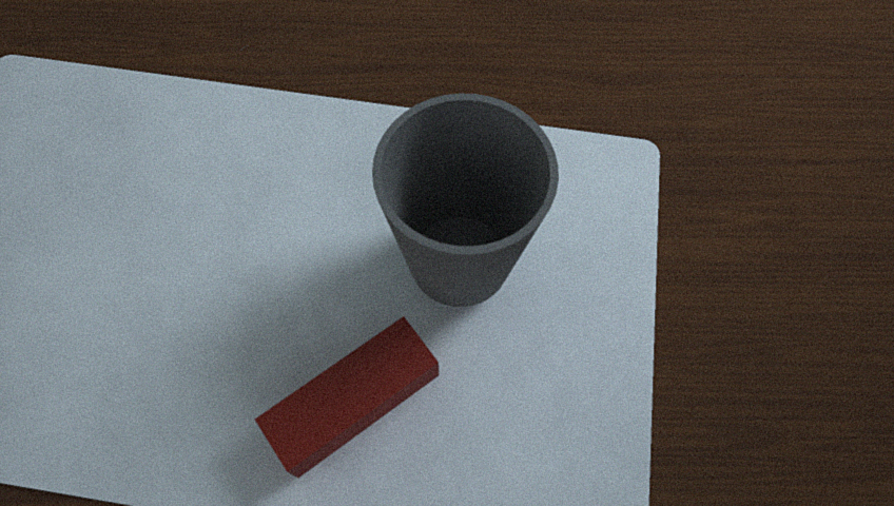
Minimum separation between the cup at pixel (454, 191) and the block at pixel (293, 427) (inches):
0.6
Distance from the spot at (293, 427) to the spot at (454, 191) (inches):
4.7
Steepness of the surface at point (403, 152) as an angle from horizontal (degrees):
83
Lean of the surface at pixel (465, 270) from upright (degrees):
7
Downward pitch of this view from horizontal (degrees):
66
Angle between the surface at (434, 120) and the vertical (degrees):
7
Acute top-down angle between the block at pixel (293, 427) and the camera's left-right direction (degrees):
37
